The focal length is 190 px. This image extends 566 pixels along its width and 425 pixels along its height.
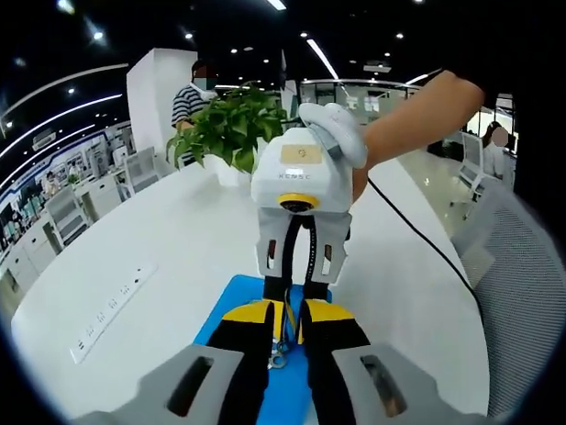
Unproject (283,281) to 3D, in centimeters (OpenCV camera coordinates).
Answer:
(0.1, 6.2, 16.7)

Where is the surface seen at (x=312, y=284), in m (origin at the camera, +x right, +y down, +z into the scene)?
(0.025, 0.062, 0.159)

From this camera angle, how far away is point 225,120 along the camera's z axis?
1.557ft

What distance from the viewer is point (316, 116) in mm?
116

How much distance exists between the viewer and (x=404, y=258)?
11.10 inches

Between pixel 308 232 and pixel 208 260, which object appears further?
pixel 308 232

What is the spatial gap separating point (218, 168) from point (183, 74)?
3215 millimetres

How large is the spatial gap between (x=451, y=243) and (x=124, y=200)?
294.2 cm

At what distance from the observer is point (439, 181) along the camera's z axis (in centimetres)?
254.5

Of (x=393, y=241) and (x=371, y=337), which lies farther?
(x=393, y=241)

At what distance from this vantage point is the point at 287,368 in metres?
0.159

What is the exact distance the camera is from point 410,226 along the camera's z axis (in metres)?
0.338

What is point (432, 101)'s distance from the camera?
0.141m

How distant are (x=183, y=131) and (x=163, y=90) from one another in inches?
111.77

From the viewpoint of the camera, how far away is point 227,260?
13.06 inches

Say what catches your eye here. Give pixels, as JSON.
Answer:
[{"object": "small ring", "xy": [277, 361]}, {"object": "tweezers", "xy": [287, 330]}]

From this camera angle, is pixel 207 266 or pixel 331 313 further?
pixel 207 266

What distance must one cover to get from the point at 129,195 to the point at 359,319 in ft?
8.674
